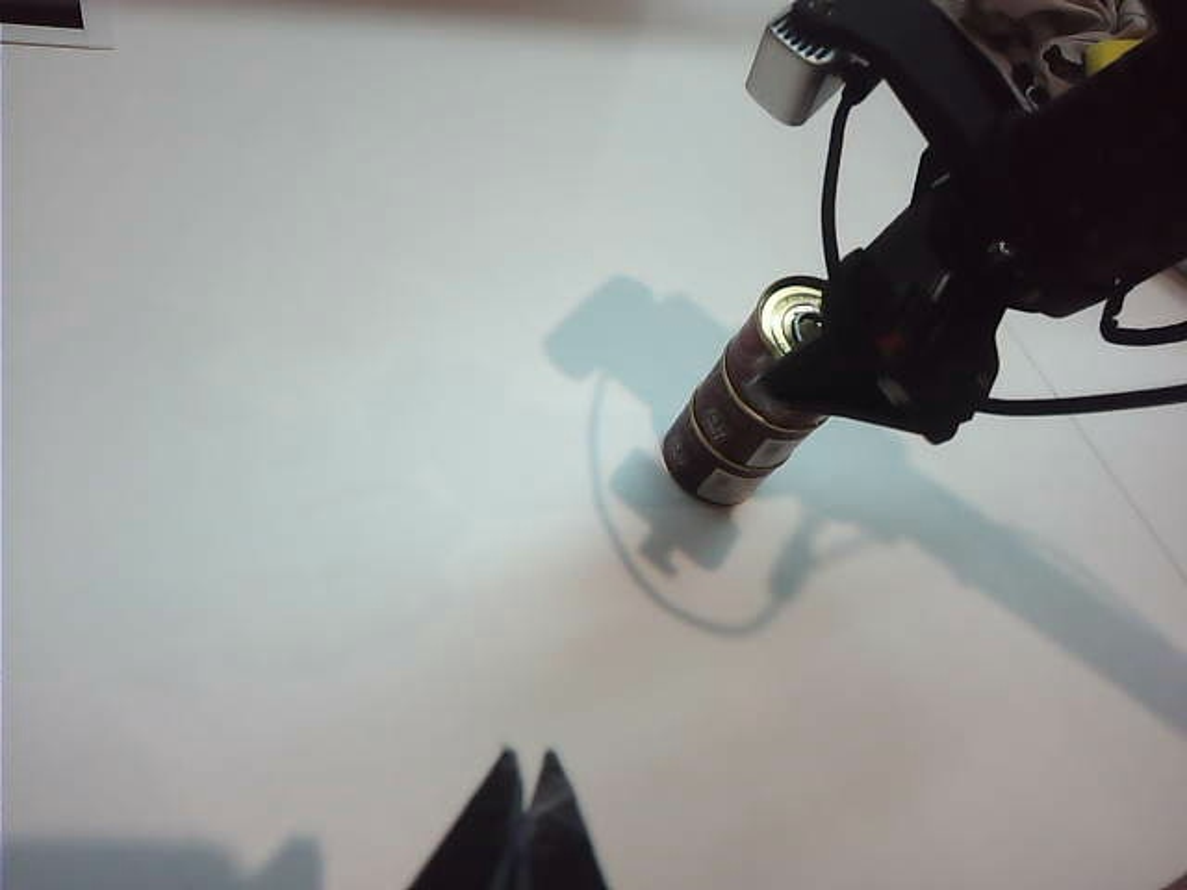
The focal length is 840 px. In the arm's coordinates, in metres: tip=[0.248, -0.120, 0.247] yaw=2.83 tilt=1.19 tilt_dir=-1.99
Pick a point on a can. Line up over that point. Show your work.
Can: pixel (735, 434)
Where the gripper would land: below the image
Gap right in the image ≈ 0.110 m
Gap up in the image ≈ 0.201 m
Image right, in the arm's axes = (cos(yaw), sin(yaw)) = (cos(2.83), sin(2.83)) = (-0.952, 0.307)
Image up, in the arm's axes = (-sin(yaw), cos(yaw)) = (-0.307, -0.952)
Move = gap right × image right + gap up × image up = 0.110 × (-0.952, 0.307) + 0.201 × (-0.307, -0.952) = (-0.166, -0.158) m
Goal = tip + move = (0.248, -0.120) + (-0.166, -0.158) = (0.082, -0.278) m
Length of the move = √((-0.166)² + (-0.158)²) = 0.229 m
Lined up already (within 0.02 m)? 0.229 ≥ 0.02, so no
